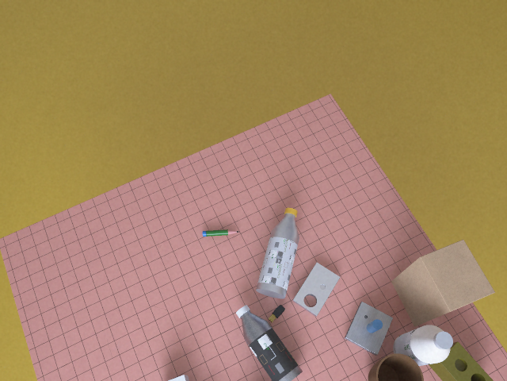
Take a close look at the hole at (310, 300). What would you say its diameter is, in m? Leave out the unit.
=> 0.030
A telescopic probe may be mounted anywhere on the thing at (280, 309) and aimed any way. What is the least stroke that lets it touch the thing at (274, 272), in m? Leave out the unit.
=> 0.013
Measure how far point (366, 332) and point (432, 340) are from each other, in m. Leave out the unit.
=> 0.194
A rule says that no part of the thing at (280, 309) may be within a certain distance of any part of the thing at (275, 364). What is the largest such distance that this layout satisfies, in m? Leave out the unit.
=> 0.012
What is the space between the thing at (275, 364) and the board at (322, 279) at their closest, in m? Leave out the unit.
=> 0.077
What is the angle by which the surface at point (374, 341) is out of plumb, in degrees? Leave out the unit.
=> 90
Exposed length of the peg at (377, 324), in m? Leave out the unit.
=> 0.062
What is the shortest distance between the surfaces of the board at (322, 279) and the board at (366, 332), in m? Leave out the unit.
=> 0.067
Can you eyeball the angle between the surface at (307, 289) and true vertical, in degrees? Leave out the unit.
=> 90
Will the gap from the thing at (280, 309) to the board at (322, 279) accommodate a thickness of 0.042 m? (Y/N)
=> N
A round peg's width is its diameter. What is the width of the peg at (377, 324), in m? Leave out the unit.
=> 0.021
